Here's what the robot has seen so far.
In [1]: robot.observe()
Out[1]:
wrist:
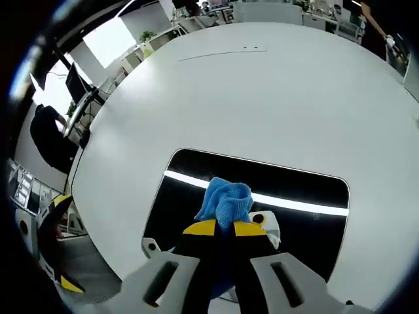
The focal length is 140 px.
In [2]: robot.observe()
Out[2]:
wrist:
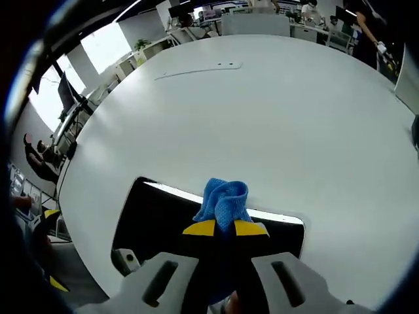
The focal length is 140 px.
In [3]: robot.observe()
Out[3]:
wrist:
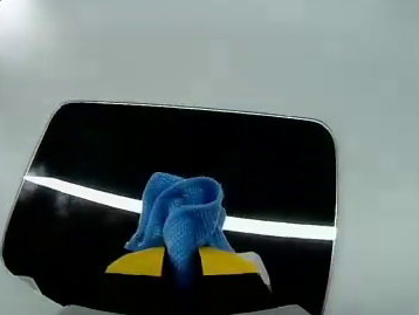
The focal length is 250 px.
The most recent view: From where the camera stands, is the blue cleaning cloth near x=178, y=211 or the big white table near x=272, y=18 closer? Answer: the blue cleaning cloth
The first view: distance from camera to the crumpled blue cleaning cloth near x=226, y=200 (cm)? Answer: 10.8 cm
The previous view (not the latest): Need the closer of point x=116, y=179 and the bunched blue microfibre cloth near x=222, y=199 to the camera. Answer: the bunched blue microfibre cloth near x=222, y=199
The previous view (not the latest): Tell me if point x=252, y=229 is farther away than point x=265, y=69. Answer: no
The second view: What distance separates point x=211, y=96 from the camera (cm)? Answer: 25.1 cm
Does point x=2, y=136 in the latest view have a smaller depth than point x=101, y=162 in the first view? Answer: yes
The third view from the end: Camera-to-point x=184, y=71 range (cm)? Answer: 31.8 cm
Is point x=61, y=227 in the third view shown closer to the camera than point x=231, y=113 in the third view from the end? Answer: yes
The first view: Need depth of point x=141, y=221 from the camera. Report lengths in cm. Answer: 16.2 cm
